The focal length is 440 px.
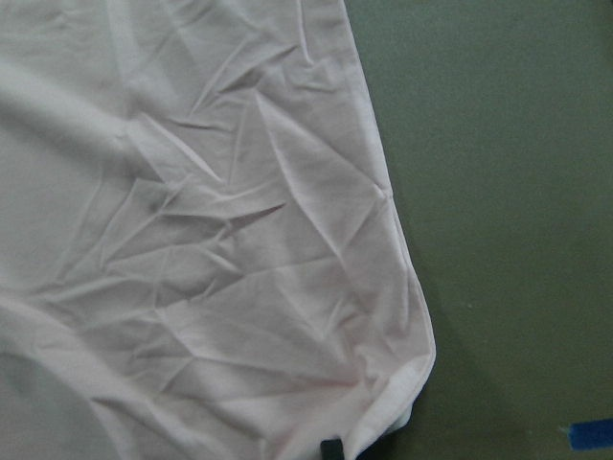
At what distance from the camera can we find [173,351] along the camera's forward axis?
189mm

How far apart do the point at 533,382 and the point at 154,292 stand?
160 mm

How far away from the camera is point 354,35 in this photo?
0.20 meters

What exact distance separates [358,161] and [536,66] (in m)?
0.09

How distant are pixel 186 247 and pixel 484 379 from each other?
0.443 ft

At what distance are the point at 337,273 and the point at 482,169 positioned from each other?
0.07 meters

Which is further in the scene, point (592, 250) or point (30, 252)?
point (30, 252)

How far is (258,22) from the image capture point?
0.21 m

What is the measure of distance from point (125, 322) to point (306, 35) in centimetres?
15.2

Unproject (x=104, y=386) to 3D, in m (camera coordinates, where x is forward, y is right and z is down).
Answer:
(0.190, -0.087, 0.068)

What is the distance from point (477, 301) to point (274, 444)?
101 millimetres

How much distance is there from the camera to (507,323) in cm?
17.7

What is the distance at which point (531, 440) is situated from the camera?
0.17 metres

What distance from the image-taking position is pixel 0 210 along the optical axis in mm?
207

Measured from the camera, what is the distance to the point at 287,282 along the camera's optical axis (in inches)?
7.41

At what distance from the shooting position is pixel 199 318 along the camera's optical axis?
0.19 metres

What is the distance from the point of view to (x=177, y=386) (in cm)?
18.7

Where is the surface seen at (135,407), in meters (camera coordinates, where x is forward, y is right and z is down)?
(0.188, -0.073, 0.076)

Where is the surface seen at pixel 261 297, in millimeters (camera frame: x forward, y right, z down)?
(189, -20, 29)

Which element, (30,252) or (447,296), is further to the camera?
(30,252)

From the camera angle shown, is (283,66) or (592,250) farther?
(283,66)
